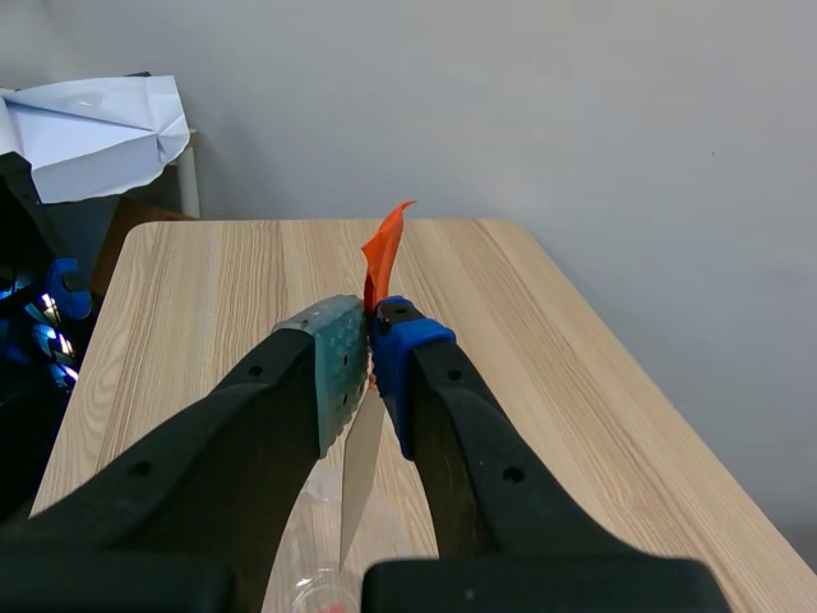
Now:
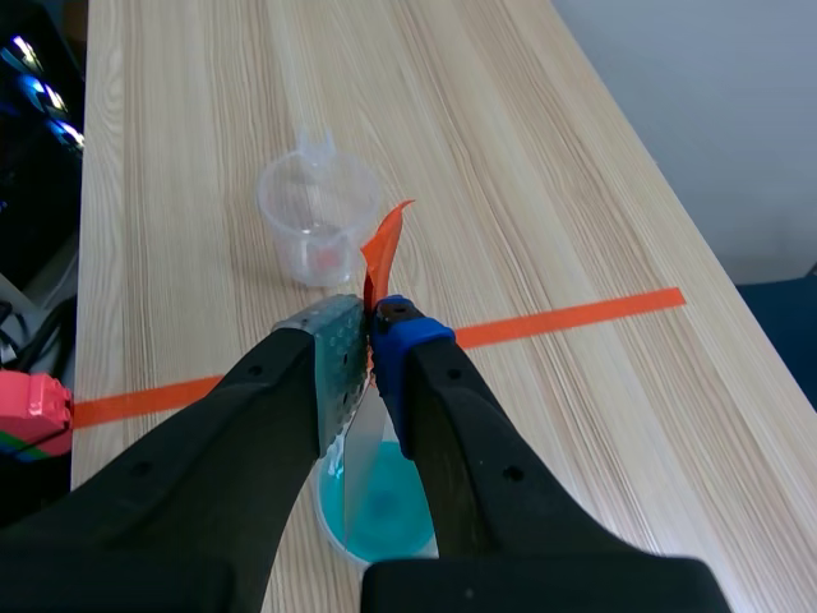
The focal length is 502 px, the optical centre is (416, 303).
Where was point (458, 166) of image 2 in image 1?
hidden
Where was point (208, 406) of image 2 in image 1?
on the gripper
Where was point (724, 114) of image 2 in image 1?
[752, 378]
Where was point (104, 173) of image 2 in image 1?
[66, 487]
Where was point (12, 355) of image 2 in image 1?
out of view
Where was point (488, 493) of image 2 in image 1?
on the gripper
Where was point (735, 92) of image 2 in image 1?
[761, 358]
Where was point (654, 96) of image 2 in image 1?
[676, 360]
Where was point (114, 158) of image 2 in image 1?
[84, 467]
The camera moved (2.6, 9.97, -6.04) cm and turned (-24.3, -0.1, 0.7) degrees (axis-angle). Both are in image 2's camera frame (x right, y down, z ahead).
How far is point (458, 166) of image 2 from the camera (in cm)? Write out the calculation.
Same point in image 1: hidden, so can't triangulate
Estimated depth ≈ 52.7 cm
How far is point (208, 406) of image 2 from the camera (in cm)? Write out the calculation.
Same point in image 1: it moves with the camera, so can't triangulate
Estimated depth ≈ 7.7 cm
